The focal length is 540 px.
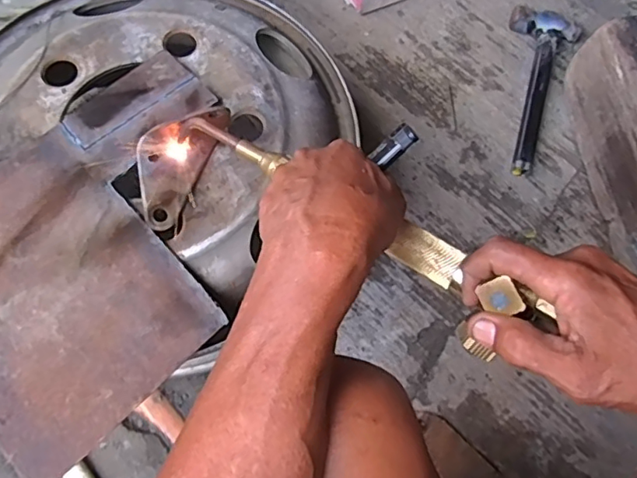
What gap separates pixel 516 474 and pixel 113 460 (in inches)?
17.70

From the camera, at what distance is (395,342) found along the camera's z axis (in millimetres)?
688

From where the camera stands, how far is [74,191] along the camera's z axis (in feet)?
1.63

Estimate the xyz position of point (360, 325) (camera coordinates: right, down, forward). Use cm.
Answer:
(5.4, 10.4, 69.3)

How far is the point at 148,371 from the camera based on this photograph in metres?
0.46

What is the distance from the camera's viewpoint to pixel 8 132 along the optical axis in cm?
51.5

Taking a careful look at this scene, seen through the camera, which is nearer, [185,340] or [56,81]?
[185,340]

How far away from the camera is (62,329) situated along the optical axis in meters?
0.47

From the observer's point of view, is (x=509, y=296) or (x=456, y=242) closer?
(x=509, y=296)

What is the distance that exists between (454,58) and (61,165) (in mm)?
588

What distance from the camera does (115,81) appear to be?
52.6 cm

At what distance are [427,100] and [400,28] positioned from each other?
136mm

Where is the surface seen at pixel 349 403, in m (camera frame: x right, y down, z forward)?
(0.016, 0.081, 0.285)

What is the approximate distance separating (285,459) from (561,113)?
2.346 feet

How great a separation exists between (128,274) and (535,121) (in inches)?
23.04

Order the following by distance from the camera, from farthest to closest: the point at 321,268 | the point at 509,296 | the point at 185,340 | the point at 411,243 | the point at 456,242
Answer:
the point at 456,242 > the point at 185,340 > the point at 411,243 > the point at 509,296 > the point at 321,268

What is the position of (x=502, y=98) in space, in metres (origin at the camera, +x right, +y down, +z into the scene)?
(0.279, -0.214, 0.789)

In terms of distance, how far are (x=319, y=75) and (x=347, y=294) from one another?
1.272 ft

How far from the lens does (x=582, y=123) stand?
74.1 centimetres

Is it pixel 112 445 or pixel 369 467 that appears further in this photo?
pixel 112 445

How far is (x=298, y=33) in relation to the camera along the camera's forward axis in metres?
0.61

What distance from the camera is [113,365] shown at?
0.46 meters

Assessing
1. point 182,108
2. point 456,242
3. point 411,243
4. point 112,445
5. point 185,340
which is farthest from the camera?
point 456,242
